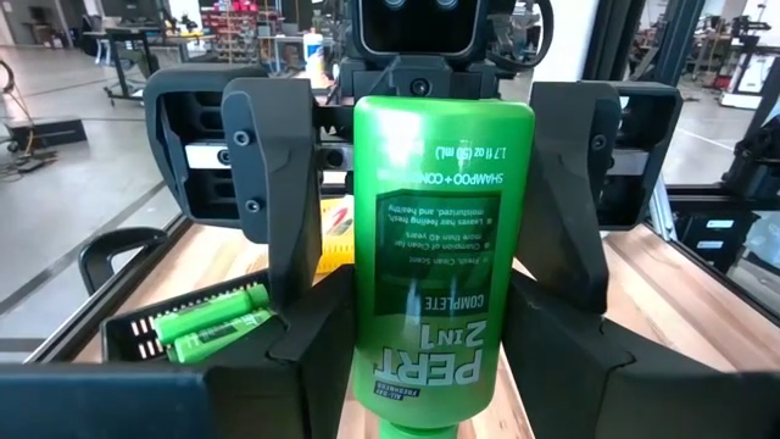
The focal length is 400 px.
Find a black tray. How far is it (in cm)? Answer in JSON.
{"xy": [131, 343], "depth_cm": 35.0}
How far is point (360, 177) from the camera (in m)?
0.086
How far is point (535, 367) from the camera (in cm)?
8.1
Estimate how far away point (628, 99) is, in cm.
15.0
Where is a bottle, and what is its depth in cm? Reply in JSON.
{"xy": [443, 148], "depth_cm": 7.5}
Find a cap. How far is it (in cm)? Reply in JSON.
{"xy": [258, 293], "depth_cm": 38.4}
